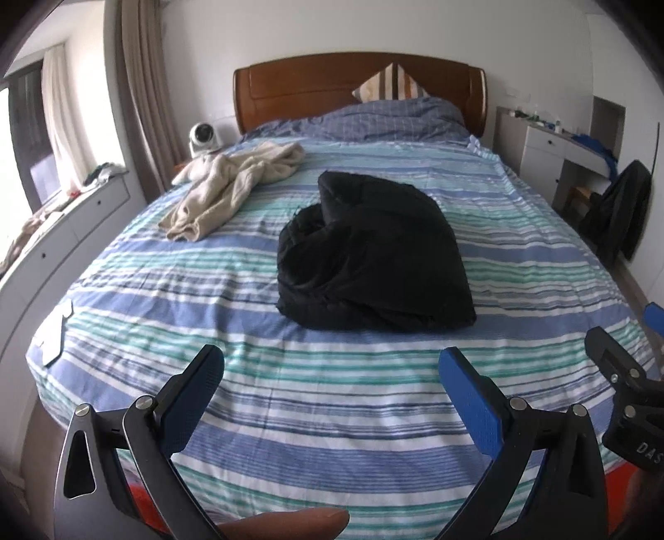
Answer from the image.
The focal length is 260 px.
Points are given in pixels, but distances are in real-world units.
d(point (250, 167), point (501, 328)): 852 mm
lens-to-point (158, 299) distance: 427 mm
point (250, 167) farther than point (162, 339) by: 441 mm
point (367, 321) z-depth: 353 mm
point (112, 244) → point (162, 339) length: 548 mm
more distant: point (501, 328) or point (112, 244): point (112, 244)
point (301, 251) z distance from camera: 328 mm
